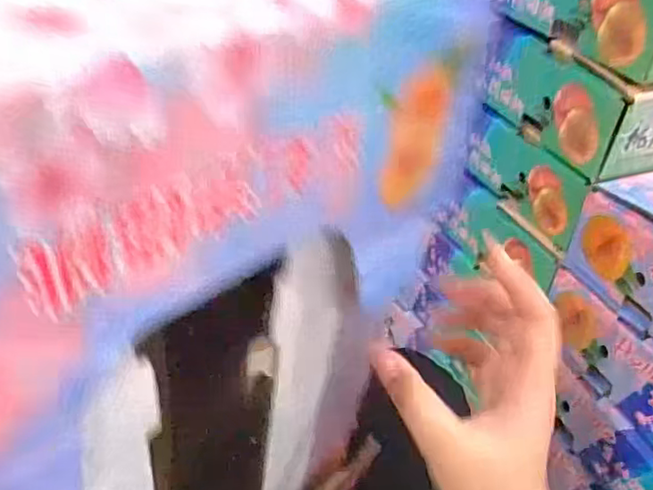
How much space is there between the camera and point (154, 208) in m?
0.160

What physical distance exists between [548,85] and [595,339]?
0.280 m

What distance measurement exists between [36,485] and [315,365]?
0.488 feet

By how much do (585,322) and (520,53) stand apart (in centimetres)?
31.1

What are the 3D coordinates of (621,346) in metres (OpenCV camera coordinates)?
(0.311, 0.108, 0.627)

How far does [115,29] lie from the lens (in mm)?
148

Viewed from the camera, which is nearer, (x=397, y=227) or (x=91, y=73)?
(x=91, y=73)

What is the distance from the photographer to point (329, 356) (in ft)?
0.991

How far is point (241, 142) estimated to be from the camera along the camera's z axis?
174mm

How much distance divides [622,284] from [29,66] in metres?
0.610

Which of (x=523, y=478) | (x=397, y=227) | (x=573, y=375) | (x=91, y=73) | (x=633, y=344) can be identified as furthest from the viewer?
(x=573, y=375)

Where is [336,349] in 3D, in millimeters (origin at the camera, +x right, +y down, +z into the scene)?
(6, 53, 303)

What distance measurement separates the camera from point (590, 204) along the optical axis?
654 mm

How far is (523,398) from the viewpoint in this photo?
0.959ft

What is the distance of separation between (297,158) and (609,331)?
55.4 cm

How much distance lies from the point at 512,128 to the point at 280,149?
25.10 inches

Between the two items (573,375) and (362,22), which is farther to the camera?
(573,375)

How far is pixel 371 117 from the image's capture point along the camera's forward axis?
0.698 feet

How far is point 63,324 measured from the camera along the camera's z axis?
0.495 ft

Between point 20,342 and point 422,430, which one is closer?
point 20,342

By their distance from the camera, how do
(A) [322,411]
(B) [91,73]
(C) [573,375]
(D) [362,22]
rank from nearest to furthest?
1. (B) [91,73]
2. (D) [362,22]
3. (A) [322,411]
4. (C) [573,375]

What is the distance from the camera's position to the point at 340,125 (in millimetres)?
205

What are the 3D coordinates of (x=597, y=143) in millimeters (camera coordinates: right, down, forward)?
(278, -100, 644)
